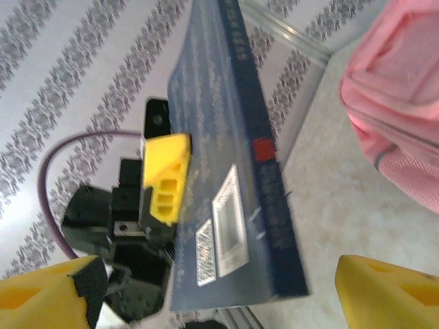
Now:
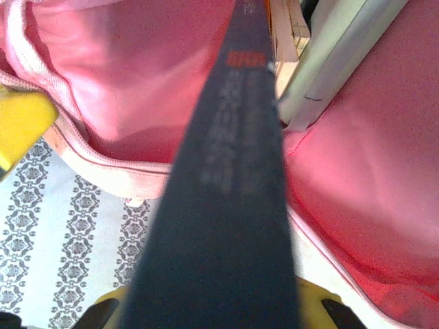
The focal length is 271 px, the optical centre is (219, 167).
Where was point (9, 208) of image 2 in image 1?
[75, 150]
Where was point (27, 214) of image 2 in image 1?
[88, 160]
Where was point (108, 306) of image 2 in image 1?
on the gripper
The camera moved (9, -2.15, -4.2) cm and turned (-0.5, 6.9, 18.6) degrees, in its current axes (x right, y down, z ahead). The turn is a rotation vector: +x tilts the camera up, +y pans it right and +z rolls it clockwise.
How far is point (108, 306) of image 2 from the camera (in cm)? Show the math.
Match in image 1: it moves with the camera, so can't triangulate
Estimated depth: about 6.1 cm
